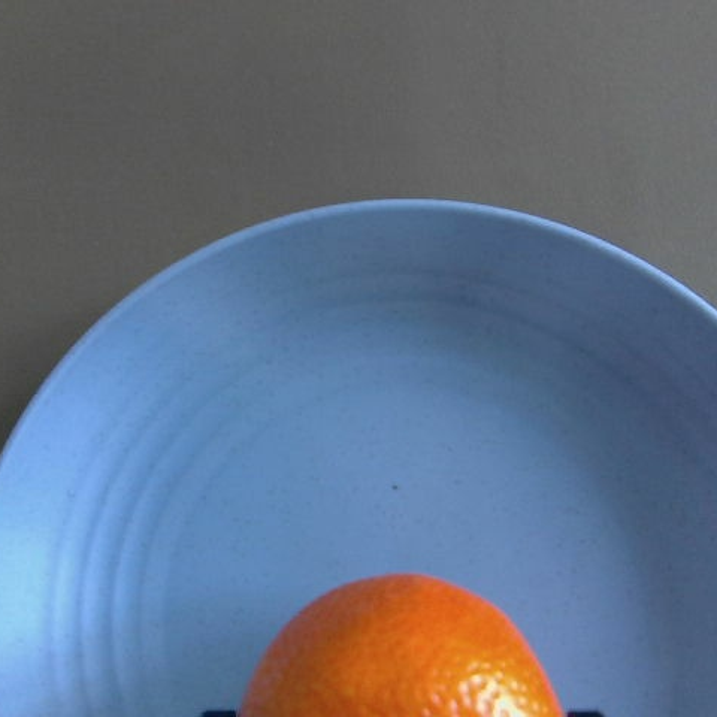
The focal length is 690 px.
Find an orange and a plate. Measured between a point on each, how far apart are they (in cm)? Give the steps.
Orange: pixel (392, 646), depth ≈ 13.4 cm
Plate: pixel (465, 395), depth ≈ 19.5 cm
Difference in the image plane ≈ 5.2 cm
Depth difference = 19.5 − 13.4 = 6.1 cm
Straight-line distance = √(difference in the image plane² + depth difference²) = √(5.2² + 6.1²) = 8.0 cm
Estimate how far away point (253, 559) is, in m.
0.20
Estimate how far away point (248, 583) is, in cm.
19.9
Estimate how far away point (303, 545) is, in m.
0.20
